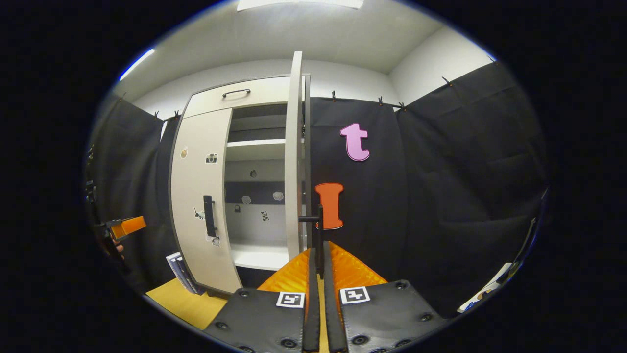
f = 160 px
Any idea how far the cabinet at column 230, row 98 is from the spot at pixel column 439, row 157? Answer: ~110.6 cm.
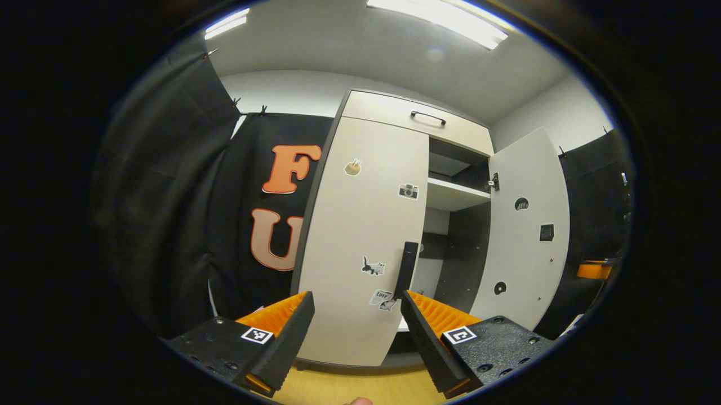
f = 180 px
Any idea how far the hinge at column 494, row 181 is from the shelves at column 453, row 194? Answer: ~15.8 cm.
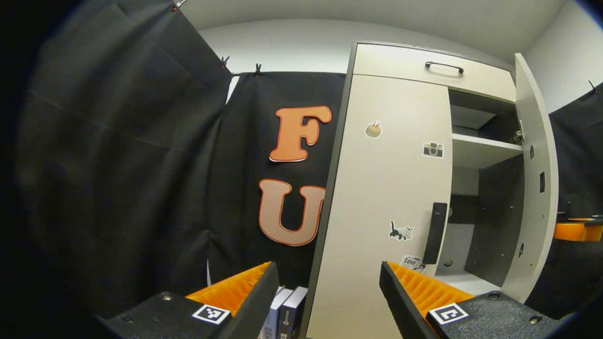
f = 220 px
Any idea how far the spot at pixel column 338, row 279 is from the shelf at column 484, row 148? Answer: ~53.9 cm.
